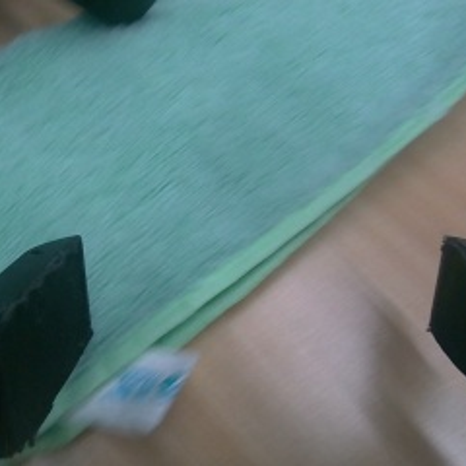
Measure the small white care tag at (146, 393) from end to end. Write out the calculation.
True span ≈ 2.9 cm
Edges: (103, 428), (196, 354)
Apparent span = sqrt((196 - 103)^2 + (428 - 354)^2) = 119 px
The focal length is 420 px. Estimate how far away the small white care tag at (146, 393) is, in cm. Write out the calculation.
Distance from the camera = focal length * true span / apparent span = 420 * 2.9 / 119 = 10.2 cm
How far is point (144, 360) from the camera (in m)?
0.111
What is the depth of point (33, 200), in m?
0.132
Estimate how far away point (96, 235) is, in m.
0.125
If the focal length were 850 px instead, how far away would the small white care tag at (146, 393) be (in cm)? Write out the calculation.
Distance from the camera = focal length * true span / apparent span = 850 * 2.9 / 119 = 20.7 cm
